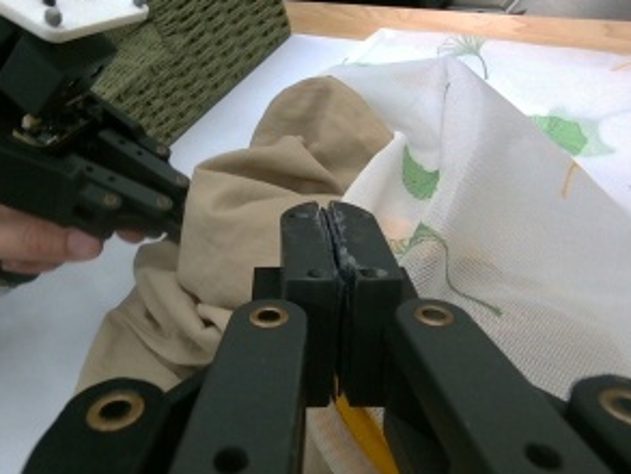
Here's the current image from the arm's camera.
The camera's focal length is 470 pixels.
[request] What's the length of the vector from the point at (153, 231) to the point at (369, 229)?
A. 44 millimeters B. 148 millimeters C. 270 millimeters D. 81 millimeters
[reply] B.
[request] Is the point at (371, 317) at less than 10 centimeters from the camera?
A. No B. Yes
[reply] B.
